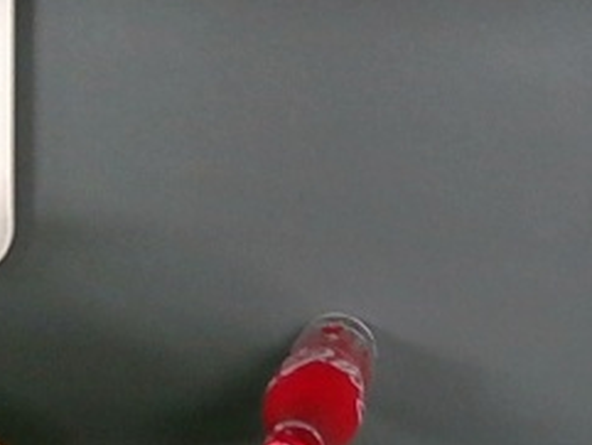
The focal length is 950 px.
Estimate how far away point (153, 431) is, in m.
0.622
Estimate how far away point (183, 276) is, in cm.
61.5
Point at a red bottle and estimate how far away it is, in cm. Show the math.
Pixel: (315, 397)
Opposite edges: (265, 395), (361, 414)
Apparent size = √((361 - 265)² + (414 - 395)²) = 98 px
Physical size ≈ 5.1 cm
Depth = focal length × physical size / apparent size = 950 × 5.1 / 98 = 49.4 cm
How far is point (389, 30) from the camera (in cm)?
60.1
